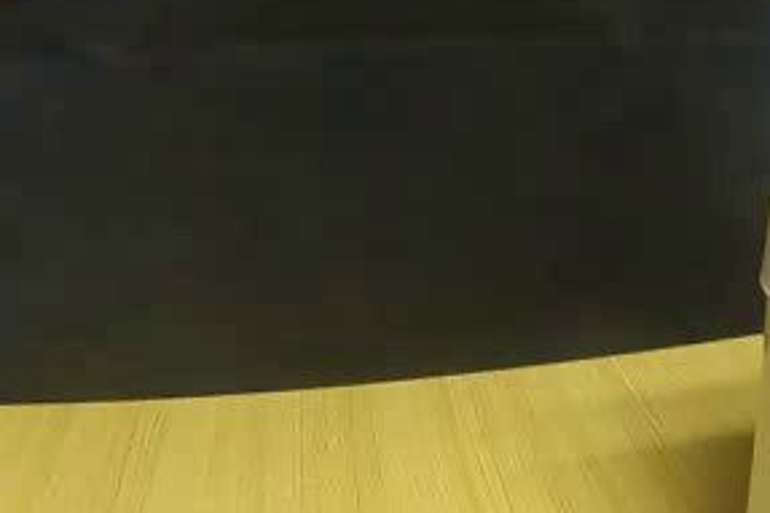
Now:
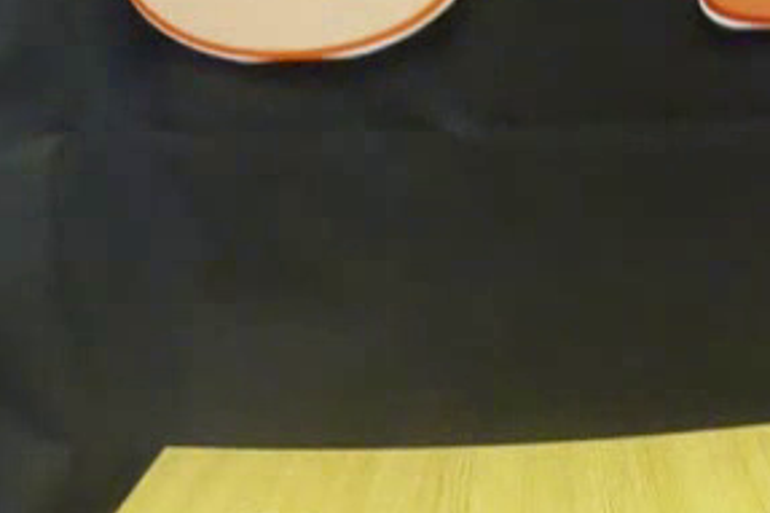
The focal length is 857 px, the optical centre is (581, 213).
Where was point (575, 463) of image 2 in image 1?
[261, 417]
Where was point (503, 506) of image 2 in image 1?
[181, 465]
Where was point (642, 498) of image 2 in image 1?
[325, 456]
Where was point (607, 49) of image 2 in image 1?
out of view
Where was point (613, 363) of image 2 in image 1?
[287, 309]
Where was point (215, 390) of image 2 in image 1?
out of view
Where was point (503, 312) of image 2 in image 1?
[165, 255]
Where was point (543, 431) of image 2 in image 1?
[226, 383]
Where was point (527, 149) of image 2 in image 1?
[171, 75]
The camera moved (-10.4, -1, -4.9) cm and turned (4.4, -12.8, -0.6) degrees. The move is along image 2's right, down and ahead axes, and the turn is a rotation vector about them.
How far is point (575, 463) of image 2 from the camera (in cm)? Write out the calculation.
Same point in image 1: (261, 417)
Lens distortion: too large to triangulate
Estimated depth: about 69.3 cm
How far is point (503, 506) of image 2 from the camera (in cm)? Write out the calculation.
Same point in image 1: (181, 465)
Lens distortion: too large to triangulate
Estimated depth: about 63.9 cm
